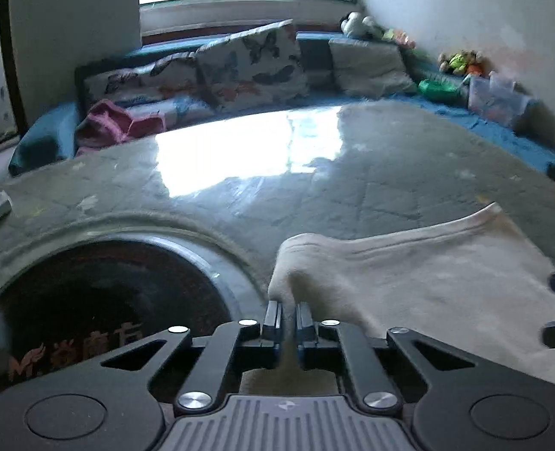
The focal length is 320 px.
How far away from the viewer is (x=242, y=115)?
1493 millimetres

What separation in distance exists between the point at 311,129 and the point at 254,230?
238mm

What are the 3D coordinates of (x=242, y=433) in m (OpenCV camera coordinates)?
(-0.007, 0.040, 0.052)

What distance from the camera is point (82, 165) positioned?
37.2 cm

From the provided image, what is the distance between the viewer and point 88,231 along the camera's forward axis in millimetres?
261

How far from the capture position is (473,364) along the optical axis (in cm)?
6.7

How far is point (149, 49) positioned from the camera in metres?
1.450

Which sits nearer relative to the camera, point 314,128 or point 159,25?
point 314,128

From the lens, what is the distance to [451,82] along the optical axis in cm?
177.1

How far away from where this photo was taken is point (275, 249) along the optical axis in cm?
24.1

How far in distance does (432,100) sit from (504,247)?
1.913m

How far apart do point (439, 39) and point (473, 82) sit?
624 millimetres

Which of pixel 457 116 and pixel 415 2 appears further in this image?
pixel 415 2

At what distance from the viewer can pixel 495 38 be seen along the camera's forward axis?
58.09 inches

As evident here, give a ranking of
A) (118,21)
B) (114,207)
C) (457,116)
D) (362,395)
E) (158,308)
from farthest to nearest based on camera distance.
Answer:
(457,116), (118,21), (114,207), (158,308), (362,395)

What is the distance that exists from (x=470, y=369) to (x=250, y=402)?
54 millimetres

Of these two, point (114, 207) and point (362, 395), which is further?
point (114, 207)

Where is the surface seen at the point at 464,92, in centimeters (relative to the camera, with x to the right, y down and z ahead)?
(120.2, -87.0, 168.4)

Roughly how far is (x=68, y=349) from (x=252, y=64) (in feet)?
5.633

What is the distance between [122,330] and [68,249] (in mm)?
115

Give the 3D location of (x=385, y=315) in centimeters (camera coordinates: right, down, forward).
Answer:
(6.2, 5.1, 17.1)

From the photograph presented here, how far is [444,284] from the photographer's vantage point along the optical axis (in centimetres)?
19.9

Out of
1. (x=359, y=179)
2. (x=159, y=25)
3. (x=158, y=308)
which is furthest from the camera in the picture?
(x=159, y=25)
